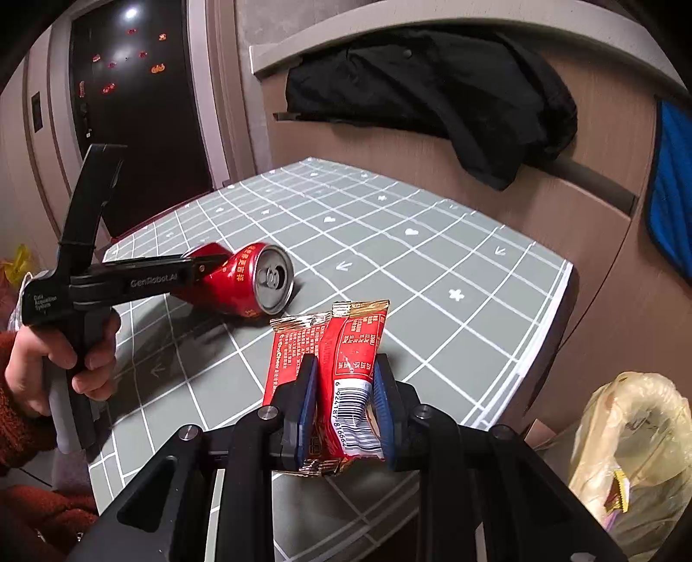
Q1. I need to know: is the red snack wrapper seen at <333, 368> over 0.2 m from the camera?
A1. nope

Q2. Any idea how far the red snack wrapper seen at <333, 368> is from the surface at <418, 334> in meters? Number only.
A2. 0.103

Q3. Less than 0.33 m from the camera: is that where the surface at <418, 334> is?
A3. yep

Q4. From the surface at <512, 177>, how far is the surface at <264, 158> in meters? Number only.
A4. 0.793

